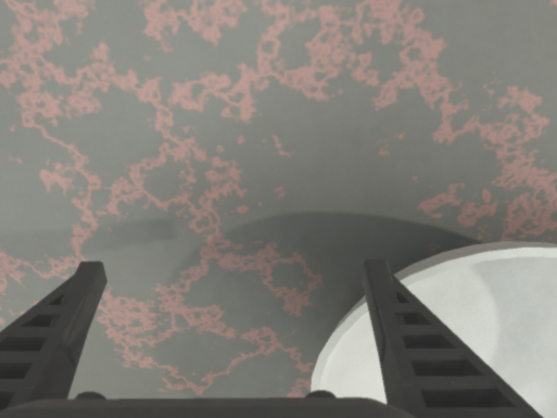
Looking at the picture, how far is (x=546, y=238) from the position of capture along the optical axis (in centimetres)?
16.8

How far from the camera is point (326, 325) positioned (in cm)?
19.2

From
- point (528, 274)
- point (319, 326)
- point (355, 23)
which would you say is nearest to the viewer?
point (355, 23)

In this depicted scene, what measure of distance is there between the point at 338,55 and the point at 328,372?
0.100 metres

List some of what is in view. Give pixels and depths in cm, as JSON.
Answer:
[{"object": "bowl", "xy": [519, 334], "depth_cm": 18.6}]

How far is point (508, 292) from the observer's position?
175mm

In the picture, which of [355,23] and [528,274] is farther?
[528,274]

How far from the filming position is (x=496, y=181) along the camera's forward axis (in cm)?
15.7

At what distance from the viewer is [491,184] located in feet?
0.517

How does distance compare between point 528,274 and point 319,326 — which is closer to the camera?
point 528,274

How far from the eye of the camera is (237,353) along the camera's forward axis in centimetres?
20.1

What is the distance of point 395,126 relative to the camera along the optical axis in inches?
5.81

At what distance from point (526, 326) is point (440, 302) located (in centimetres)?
3.4

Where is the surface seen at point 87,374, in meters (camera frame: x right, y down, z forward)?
(-0.077, 0.067, 0.209)

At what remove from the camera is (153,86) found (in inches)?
5.60

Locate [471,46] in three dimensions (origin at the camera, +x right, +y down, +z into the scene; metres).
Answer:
(0.050, -0.042, 0.135)

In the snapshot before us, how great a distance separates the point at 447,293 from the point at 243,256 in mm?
70

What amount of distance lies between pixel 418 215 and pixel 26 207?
12.4 cm
